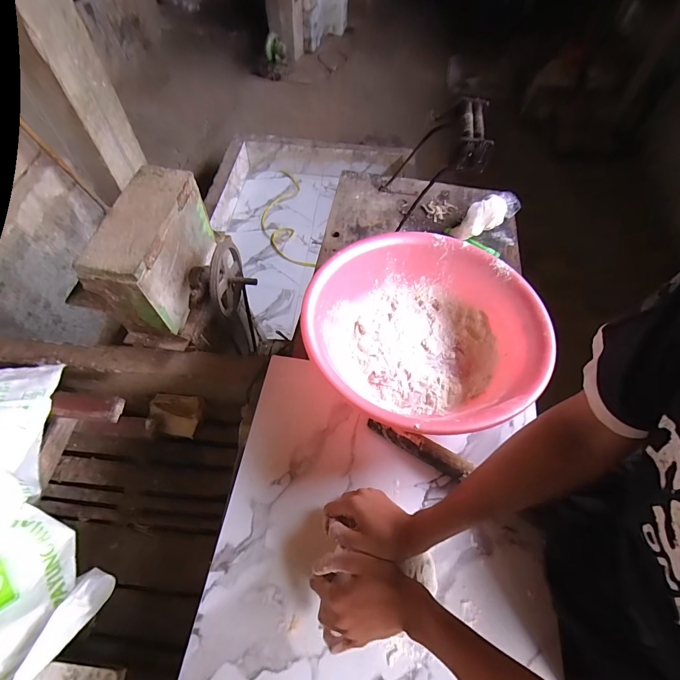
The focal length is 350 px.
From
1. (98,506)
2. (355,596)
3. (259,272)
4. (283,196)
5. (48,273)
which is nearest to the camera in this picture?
(355,596)

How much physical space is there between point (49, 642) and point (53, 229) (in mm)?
1369

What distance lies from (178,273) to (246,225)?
1247mm

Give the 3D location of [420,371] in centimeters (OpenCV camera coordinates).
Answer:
(15.0, 5.9, 65.8)

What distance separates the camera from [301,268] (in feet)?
6.18

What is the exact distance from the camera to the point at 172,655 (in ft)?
2.43

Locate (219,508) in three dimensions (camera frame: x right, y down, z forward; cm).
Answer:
(-30.6, 42.7, 88.8)

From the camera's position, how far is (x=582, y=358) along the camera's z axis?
2.02 m

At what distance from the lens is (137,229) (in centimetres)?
74.5

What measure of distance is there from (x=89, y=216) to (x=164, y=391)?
103.8 centimetres

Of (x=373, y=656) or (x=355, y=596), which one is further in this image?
(x=373, y=656)

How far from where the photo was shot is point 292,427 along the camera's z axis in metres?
0.61

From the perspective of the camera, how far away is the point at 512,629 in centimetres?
47.6

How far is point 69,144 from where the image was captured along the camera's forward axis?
1318 mm

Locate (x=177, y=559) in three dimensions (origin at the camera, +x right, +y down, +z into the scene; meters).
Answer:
(-0.389, 0.527, 0.841)

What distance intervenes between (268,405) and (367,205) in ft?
1.92

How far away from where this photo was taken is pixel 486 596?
49.5cm

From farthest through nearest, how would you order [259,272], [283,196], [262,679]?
[283,196] → [259,272] → [262,679]

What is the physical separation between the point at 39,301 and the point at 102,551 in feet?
3.17

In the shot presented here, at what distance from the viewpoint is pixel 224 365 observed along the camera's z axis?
916mm

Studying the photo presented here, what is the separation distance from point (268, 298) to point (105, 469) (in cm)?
100.7

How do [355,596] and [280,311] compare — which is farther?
[280,311]

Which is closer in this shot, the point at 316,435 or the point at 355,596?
the point at 355,596
